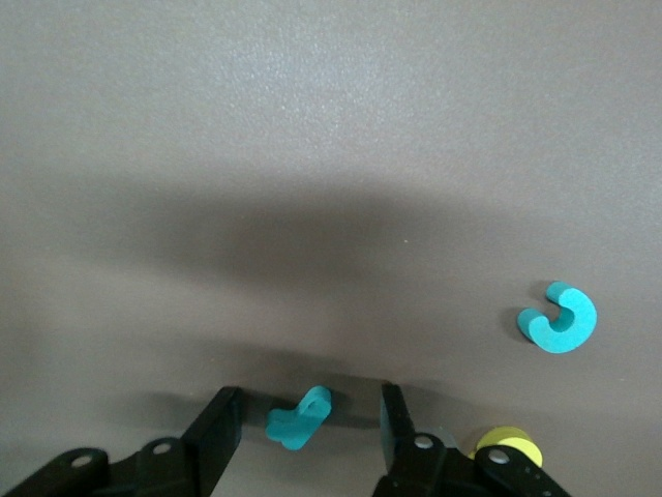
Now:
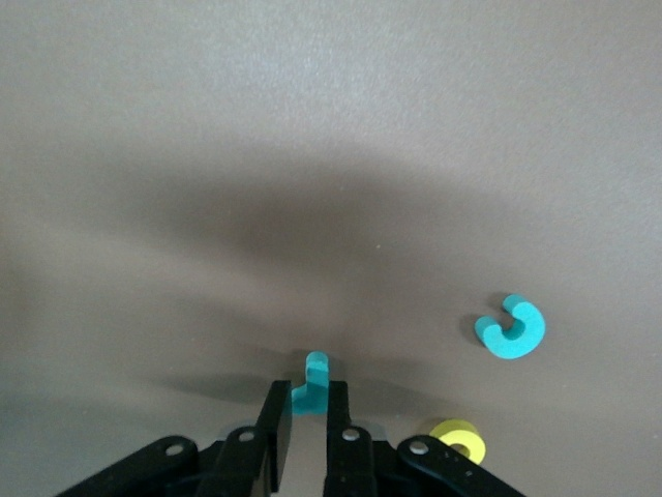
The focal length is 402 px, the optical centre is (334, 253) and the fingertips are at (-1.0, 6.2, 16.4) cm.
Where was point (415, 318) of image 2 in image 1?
[450, 316]
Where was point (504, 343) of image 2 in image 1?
[552, 336]
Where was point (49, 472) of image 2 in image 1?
out of view
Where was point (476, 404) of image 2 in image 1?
[526, 407]
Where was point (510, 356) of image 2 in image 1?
[561, 350]
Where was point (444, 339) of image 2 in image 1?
[483, 337]
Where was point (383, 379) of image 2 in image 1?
[420, 387]
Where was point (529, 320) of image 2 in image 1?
[577, 308]
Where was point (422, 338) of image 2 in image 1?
[460, 337]
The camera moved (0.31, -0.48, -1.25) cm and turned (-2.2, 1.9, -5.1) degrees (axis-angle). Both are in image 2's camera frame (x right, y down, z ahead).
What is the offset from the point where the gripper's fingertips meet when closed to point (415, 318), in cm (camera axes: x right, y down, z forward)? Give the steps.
Match in image 1: (450, 316)
Lens distortion: small
With the camera's turn undone = (450, 316) rotated by (2.2, -1.9, 5.1) degrees = (430, 309)
Disparity in x = 430 − 415 = 15 px
Pixels from centre = 430 − 334 = 96 px
Depth = (focal length × move right − pixels from centre × move ahead) / disparity = (402 × 0.31 − 96 × (-1.25)) / 15 = (124.62 − (-120)) / 15 = 244.62 / 15 = 16.3 cm
Right of the camera = (x − centre x) × depth / focal length = (415 − 334) × 16.3 / 402 = 3.3 cm
Down from the camera = (y − centre y) × depth / focal length = (318 − 253) × 16.3 / 402 = 2.6 cm
From the fingertips = (right, down, depth) − fingertips = (3.3, 2.6, 16.3) − (-1.0, 6.2, 16.4) = (4.3, -3.6, -0.1) cm
Would closing now pinch that exact spot? no
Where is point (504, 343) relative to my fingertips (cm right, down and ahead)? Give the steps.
Match in image 1: (552, 336)
Lens distortion: small
With the camera's turn undone = (552, 336) rotated by (2.2, -1.9, 5.1) degrees = (526, 337)
Disparity in x = 526 − 504 = 22 px
Pixels from centre = 526 − 334 = 192 px
Depth = (focal length × move right − pixels from centre × move ahead) / disparity = (402 × 0.31 − 192 × (-1.25)) / 22 = (124.62 − (-240)) / 22 = 364.62 / 22 = 16.6 cm
Right of the camera = (x − centre x) × depth / focal length = (504 − 334) × 16.6 / 402 = 7.0 cm
Down from the camera = (y − centre y) × depth / focal length = (343 − 253) × 16.6 / 402 = 3.7 cm
From the fingertips = (right, down, depth) − fingertips = (7.0, 3.7, 16.6) − (-1.0, 6.2, 16.4) = (8.0, -2.5, 0.2) cm
Would closing now pinch that exact spot? no
